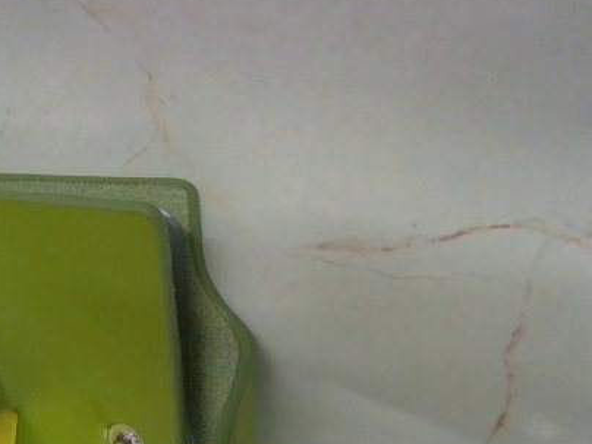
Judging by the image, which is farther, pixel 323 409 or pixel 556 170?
pixel 323 409

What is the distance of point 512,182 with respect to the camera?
0.311 feet

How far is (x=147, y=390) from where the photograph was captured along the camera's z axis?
10.5cm

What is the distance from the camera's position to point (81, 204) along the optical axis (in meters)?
0.100

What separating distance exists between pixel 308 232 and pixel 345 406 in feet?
0.115

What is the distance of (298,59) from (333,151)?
17 mm

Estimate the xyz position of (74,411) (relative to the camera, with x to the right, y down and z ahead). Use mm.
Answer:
(-46, 39, 112)

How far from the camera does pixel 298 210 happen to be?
10.6 centimetres

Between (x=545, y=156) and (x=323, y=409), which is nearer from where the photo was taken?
(x=545, y=156)

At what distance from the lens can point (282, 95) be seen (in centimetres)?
10.3

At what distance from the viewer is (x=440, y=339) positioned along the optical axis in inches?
4.07

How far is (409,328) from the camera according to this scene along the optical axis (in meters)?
0.105

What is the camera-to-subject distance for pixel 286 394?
11.5cm

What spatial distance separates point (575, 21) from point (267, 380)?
0.080 meters

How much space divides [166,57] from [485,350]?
7.8 centimetres

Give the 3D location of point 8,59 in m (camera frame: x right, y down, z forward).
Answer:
(-0.061, -0.035, 0.118)

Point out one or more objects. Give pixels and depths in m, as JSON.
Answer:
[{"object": "card holder", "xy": [31, 314], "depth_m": 0.109}]
